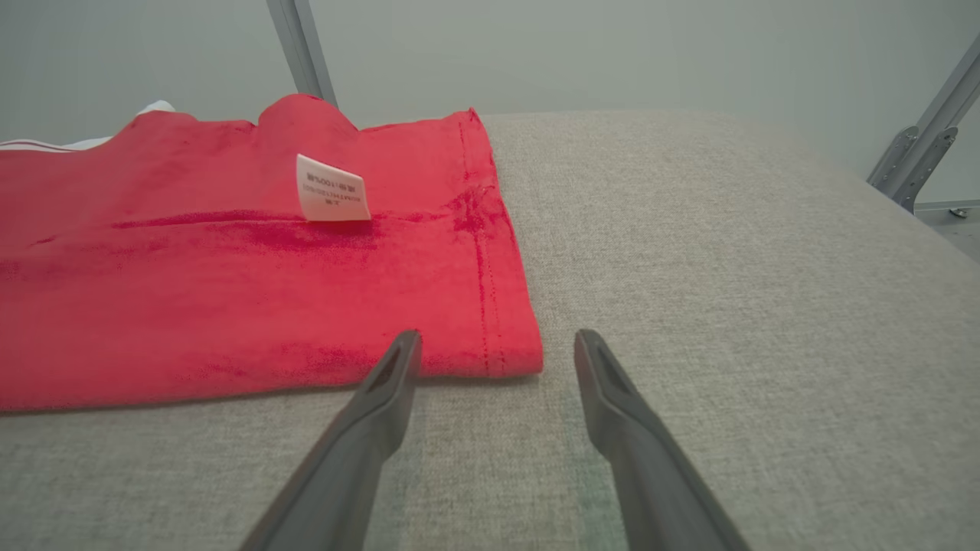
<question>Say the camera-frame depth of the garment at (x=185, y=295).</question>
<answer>~13.8 cm</answer>
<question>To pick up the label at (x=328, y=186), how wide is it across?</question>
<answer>~2.4 cm</answer>
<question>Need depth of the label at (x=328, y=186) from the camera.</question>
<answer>~14.3 cm</answer>
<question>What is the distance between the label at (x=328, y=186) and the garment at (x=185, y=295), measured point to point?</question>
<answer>~6.6 cm</answer>
